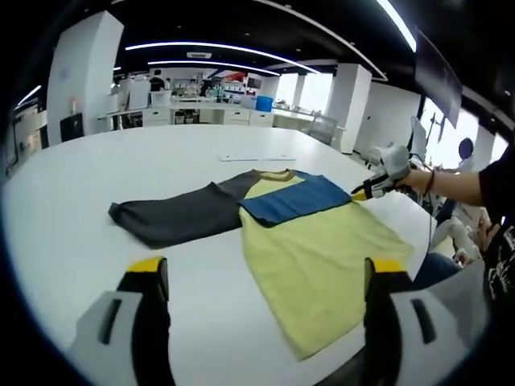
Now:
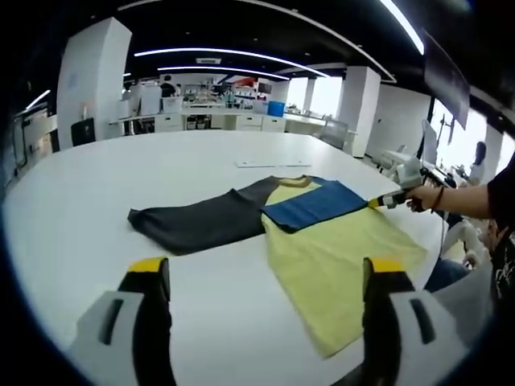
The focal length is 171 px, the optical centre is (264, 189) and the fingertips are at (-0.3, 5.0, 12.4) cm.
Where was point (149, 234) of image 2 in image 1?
[128, 228]
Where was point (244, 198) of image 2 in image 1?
[223, 191]
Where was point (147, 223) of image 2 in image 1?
[125, 216]
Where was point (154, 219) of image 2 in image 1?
[134, 213]
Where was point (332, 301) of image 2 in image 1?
[310, 299]
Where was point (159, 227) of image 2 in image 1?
[138, 221]
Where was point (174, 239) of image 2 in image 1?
[152, 233]
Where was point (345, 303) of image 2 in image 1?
[324, 302]
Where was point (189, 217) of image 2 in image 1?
[168, 211]
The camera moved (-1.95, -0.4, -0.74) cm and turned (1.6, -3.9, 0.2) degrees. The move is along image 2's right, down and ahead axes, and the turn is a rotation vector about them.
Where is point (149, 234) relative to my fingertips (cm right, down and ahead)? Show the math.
In image 1: (128, 228)
Lens distortion: too large to triangulate
Depth by eye ≈ 23.8 cm
Right of the camera ≈ -20.0 cm
Down from the camera ≈ 7.8 cm
Offset = (right, down, depth) - fingertips = (-20.0, 7.8, 23.8) - (-0.3, 5.0, 12.4) = (-19.7, 2.8, 11.4) cm
Would the fingertips close on that exact spot? no
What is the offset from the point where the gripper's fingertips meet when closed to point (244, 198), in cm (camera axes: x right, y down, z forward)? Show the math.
In image 1: (223, 191)
Lens distortion: small
Without the rotation = (223, 191) rotated by (-1.6, 3.9, -0.2) degrees = (235, 196)
Disparity in x = 235 - 244 = -9 px, too small to triangulate
Depth by eye ≈ 38.1 cm
Right of the camera = (x - centre x) · depth / focal length = (244 - 264) · 38.1 / 171 = -4.5 cm
Down from the camera = (y - centre y) · depth / focal length = (198 - 189) · 38.1 / 171 = 2.0 cm
Offset = (right, down, depth) - fingertips = (-4.5, 2.0, 38.1) - (-0.3, 5.0, 12.4) = (-4.2, -3.0, 25.7) cm
Would the fingertips close on that exact spot? no
